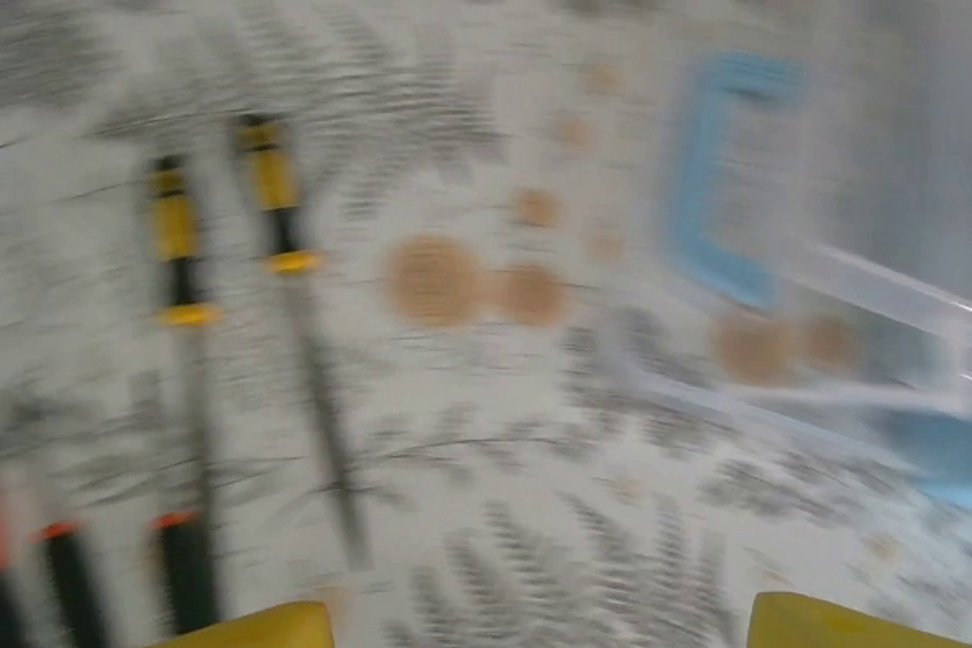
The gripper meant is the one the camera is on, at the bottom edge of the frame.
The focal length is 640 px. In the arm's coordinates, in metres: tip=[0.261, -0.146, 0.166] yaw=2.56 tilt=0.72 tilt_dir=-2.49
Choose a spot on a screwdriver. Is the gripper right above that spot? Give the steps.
Screwdriver: pixel (259, 132)
Spot straight below the gripper: (423, 575)
Error right in the picture: about -0.070 m
Error up in the picture: about 0.172 m
Picture right, in the arm's axes = (cos(yaw), sin(yaw)) = (cos(2.56), sin(2.56)) = (-0.836, 0.549)
Picture up, in the arm's axes = (-sin(yaw), cos(yaw)) = (-0.549, -0.836)
Move = error right * picture right + error up * picture up = -0.070 * (-0.836, 0.549) + 0.172 * (-0.549, -0.836) = (-0.036, -0.182) m
Goal = tip + move = (0.261, -0.146) + (-0.036, -0.182) = (0.225, -0.328) m
Length of the move = sqrt((-0.036)^2 + (-0.182)^2) = 0.186 m
Lined up (within 0.02 m)? 0.186 >= 0.02, so no
